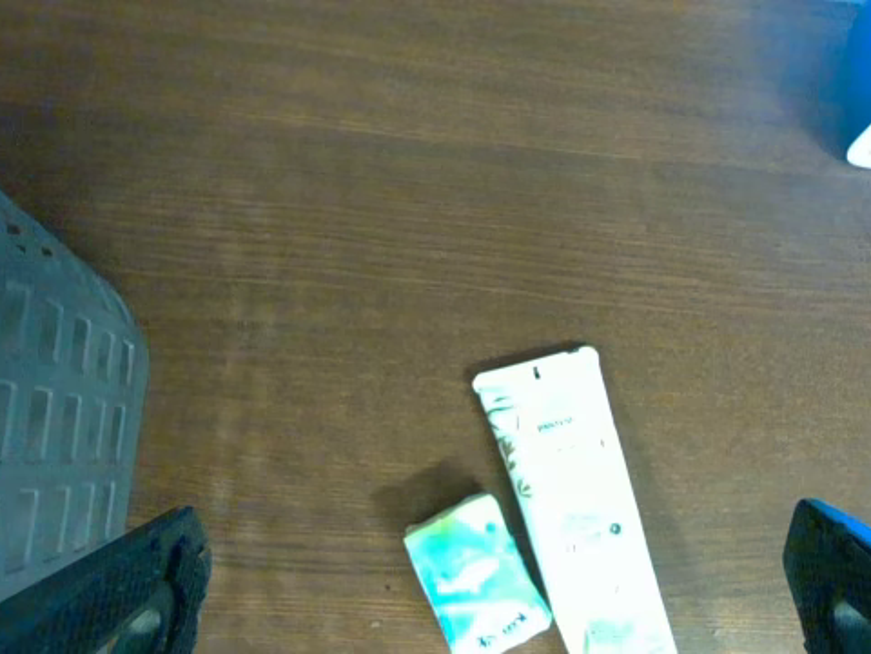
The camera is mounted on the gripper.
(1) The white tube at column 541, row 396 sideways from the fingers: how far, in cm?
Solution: 2.2 centimeters to the right.
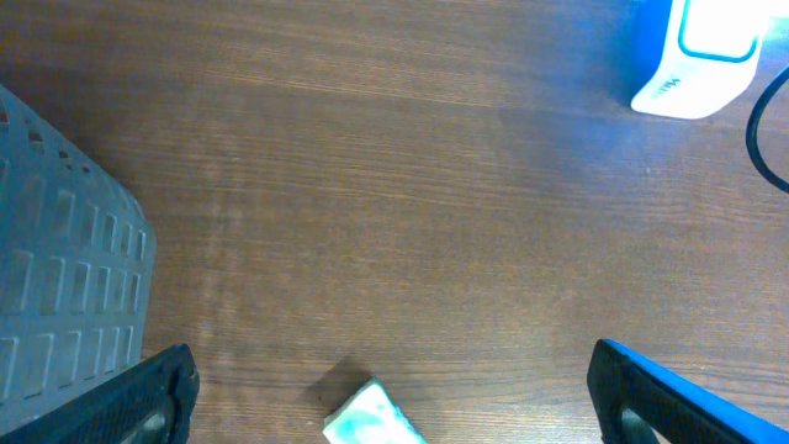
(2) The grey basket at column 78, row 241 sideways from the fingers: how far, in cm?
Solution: 17.2 centimeters to the left.
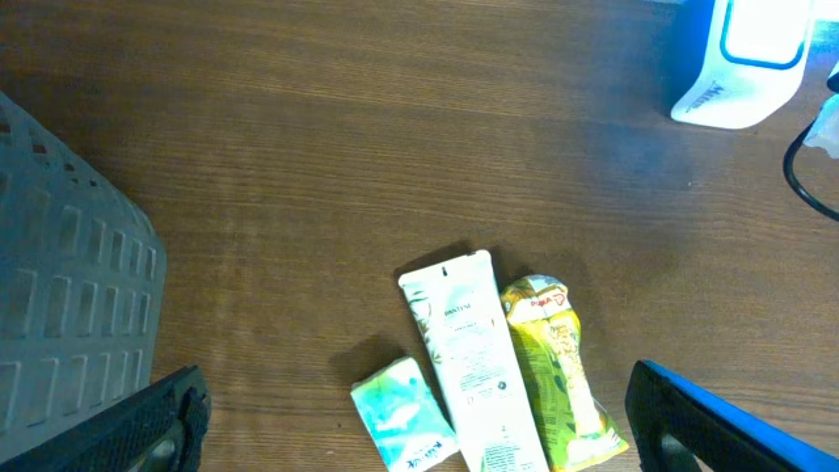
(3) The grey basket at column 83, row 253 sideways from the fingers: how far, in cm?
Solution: 17.2 centimeters to the left.
